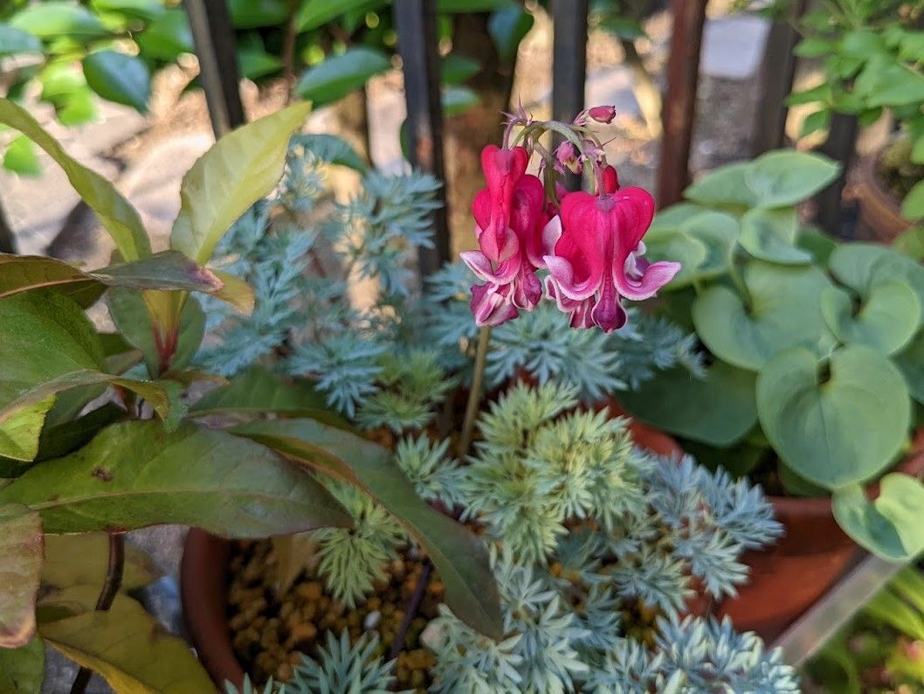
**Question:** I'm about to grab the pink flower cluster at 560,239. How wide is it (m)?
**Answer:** 0.046 m.

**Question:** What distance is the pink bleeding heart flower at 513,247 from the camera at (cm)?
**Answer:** 26.9 cm.

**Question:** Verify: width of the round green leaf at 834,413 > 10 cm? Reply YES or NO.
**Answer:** NO.

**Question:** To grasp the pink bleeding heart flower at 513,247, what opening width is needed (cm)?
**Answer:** 1.9 cm.

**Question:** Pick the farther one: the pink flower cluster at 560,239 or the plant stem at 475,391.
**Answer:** The plant stem.

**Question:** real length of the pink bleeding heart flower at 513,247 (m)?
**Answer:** 0.037 m.

